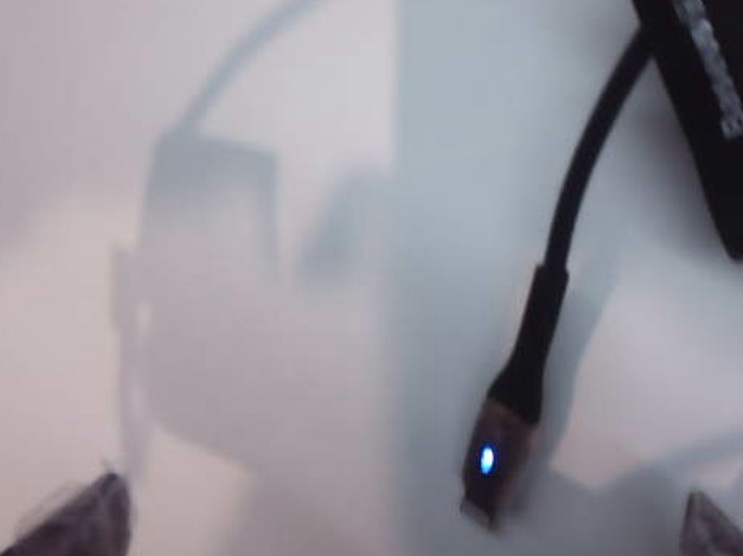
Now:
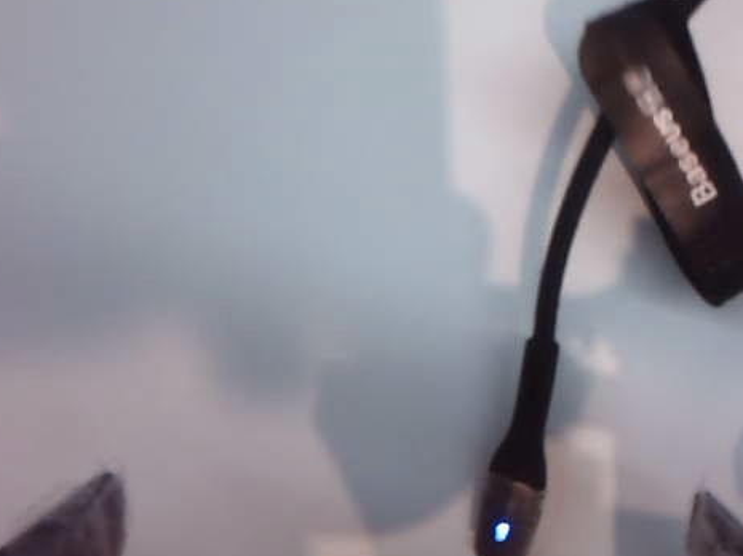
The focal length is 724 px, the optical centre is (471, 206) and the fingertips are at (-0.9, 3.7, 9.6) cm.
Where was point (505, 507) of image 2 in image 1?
[494, 433]
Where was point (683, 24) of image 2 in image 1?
out of view
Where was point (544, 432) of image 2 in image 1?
[544, 366]
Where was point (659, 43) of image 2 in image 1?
out of view
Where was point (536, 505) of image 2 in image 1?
[525, 439]
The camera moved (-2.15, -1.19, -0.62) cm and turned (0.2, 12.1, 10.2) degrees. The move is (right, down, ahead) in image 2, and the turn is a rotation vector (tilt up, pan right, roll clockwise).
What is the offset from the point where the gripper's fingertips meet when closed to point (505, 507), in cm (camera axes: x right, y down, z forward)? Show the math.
In image 1: (494, 433)
Lens distortion: small
Corrected for the turn = (494, 433) rotated by (-0.2, -12.1, -10.2) degrees = (381, 444)
Disparity in x = 381 − 505 = -124 px
Pixels from centre = 381 − 471 = -90 px
Depth = (focal length × move right − pixels from centre × move ahead) / disparity = (724 × (-2.15) − (-90) × (-0.62)) / (-124) = (-1556.6 − 55.8) / (-124) = -1612.4 / (-124) = 13.0 cm
Right of the camera = (x − centre x) × depth / focal length = (505 − 471) × 13.0 / 724 = 0.6 cm
Down from the camera = (y − centre y) × depth / focal length = (507 − 206) × 13.0 / 724 = 5.4 cm
Offset = (right, down, depth) − fingertips = (0.6, 5.4, 13.0) − (-0.9, 3.7, 9.6) = (1.5, 1.7, 3.4) cm
If I closed now, would that point be between the fingertips? no
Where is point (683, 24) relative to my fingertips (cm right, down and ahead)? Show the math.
In image 1: out of view, so can't triangulate
Depth ≈ 9.8 cm
Right of the camera = (x − centre x) × depth / focal length = (683 − 471) × 9.8 / 724 = 2.9 cm
Down from the camera = (y − centre y) × depth / focal length = (24 − 206) × 9.8 / 724 = -2.5 cm
Offset = (right, down, depth) − fingertips = (2.9, -2.5, 9.8) − (-0.9, 3.7, 9.6) = (3.8, -6.2, 0.2) cm
If I closed now, would that point be between the fingertips? no
